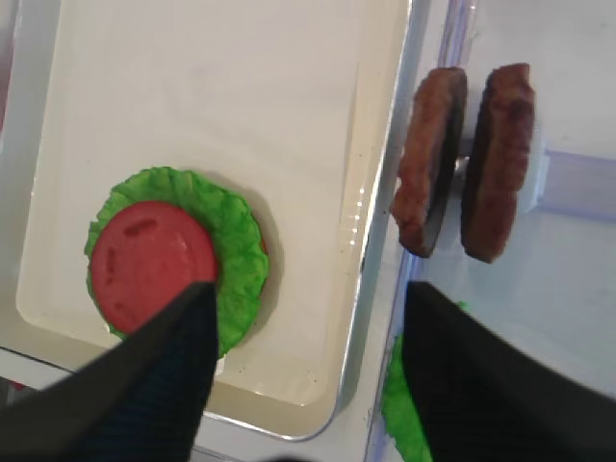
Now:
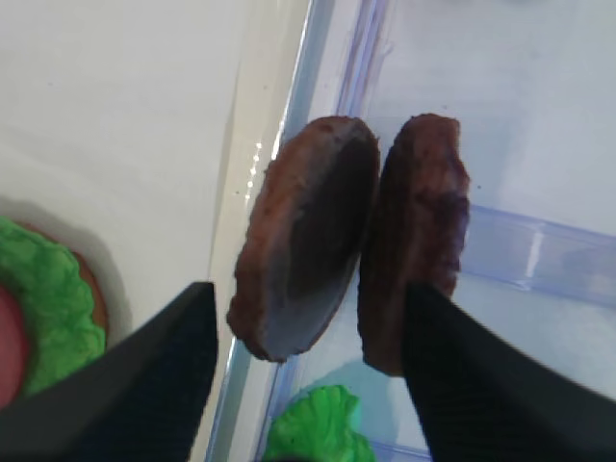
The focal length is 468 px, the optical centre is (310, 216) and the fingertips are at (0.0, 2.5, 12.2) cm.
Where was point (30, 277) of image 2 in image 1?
[218, 219]
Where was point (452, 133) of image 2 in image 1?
[522, 69]
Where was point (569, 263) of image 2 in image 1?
out of view
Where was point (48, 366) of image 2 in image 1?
[229, 283]
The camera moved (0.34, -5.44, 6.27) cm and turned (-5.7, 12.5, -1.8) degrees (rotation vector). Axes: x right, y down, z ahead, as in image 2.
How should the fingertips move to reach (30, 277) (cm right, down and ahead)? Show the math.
Same point in image 1: (218, 219)
Lens distortion: small
Corrected for the turn = (218, 219) rotated by (5.7, -12.5, 1.8) degrees = (105, 166)
Disparity in y = 166 − 277 = -111 px
Pixels from centre = 166 − 216 = -50 px
Depth = (focal length × move down − pixels from centre × move ahead) / disparity = (468 × (-5.44) − (-50) × 6.27) / (-111) = (-2545.92 − (-313.5)) / (-111) = -2232.42 / (-111) = 20.1 cm
Right of the camera = (x − centre x) × depth / focal length = (30 − 310) × 20.1 / 468 = -12.0 cm
Down from the camera = (y − centre y) × depth / focal length = (277 − 216) × 20.1 / 468 = 2.6 cm
From the fingertips = (right, down, depth) − fingertips = (-12.0, 2.6, 20.1) − (0.0, 2.5, 12.2) = (-12.0, 0.1, 7.9) cm
If I closed now, would that point be between the fingertips? no
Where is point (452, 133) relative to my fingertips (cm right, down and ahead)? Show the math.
Same point in image 1: (522, 69)
Lens distortion: small
Corrected for the turn = (522, 69) rotated by (5.7, -12.5, 1.8) degrees = (418, 34)
Disparity in y = 34 − 133 = -99 px
Pixels from centre = 34 − 216 = -182 px
Depth = (focal length × move down − pixels from centre × move ahead) / disparity = (468 × (-5.44) − (-182) × 6.27) / (-99) = (-2545.92 − (-1141.14)) / (-99) = -1404.78 / (-99) = 14.2 cm
Right of the camera = (x − centre x) × depth / focal length = (452 − 310) × 14.2 / 468 = 4.3 cm
Down from the camera = (y − centre y) × depth / focal length = (133 − 216) × 14.2 / 468 = -2.5 cm
From the fingertips = (right, down, depth) − fingertips = (4.3, -2.5, 14.2) − (0.0, 2.5, 12.2) = (4.3, -5.0, 2.0) cm
If I closed now, would that point be between the fingertips? no
